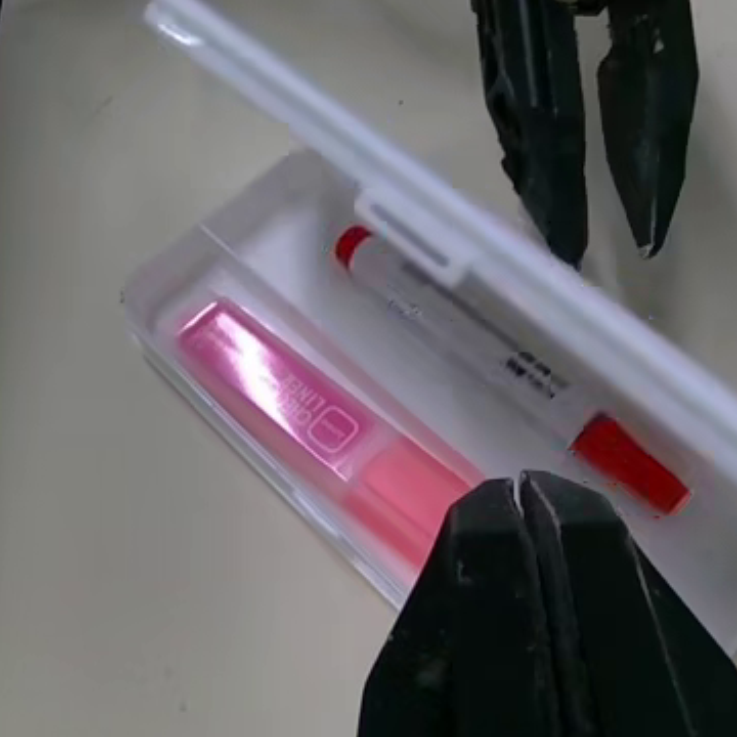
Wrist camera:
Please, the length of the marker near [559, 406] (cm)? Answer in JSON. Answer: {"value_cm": 13.0}
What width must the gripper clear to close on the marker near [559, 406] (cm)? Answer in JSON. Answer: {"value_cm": 1.4}
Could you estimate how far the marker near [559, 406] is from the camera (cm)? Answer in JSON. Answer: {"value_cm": 22.1}
